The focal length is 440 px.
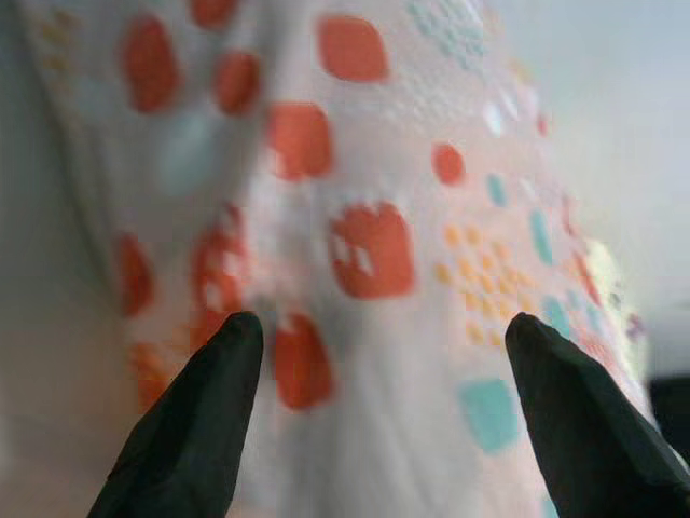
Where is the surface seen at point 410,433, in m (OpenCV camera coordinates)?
(0.019, 0.053, 0.135)

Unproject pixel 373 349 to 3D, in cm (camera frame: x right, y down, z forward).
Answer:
(0.8, 2.8, 14.0)

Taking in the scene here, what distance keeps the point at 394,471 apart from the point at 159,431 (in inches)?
3.06

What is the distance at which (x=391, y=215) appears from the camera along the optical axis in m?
0.157

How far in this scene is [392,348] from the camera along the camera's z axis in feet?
0.471

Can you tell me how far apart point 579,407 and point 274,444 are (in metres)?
0.080

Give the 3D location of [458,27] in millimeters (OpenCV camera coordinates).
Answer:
(55, -117, 218)

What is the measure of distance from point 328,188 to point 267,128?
2.8 cm

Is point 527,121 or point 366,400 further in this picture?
point 527,121

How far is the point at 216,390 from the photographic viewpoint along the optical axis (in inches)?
3.08

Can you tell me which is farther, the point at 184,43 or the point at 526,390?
the point at 184,43

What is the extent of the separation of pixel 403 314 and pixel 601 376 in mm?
76

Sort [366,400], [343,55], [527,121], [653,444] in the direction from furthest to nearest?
1. [527,121]
2. [343,55]
3. [366,400]
4. [653,444]

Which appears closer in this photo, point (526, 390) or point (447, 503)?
point (526, 390)

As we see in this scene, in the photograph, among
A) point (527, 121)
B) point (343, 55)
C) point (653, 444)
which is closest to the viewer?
point (653, 444)

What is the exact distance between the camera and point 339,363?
132 mm

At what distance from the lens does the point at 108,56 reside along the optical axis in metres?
0.179

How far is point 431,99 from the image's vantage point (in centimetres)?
19.0

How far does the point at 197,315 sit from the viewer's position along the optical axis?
134 millimetres

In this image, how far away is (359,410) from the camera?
12.8 centimetres

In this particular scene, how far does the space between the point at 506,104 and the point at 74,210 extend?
235 millimetres

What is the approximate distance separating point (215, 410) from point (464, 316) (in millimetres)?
110

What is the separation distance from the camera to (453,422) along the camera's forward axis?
5.74 inches
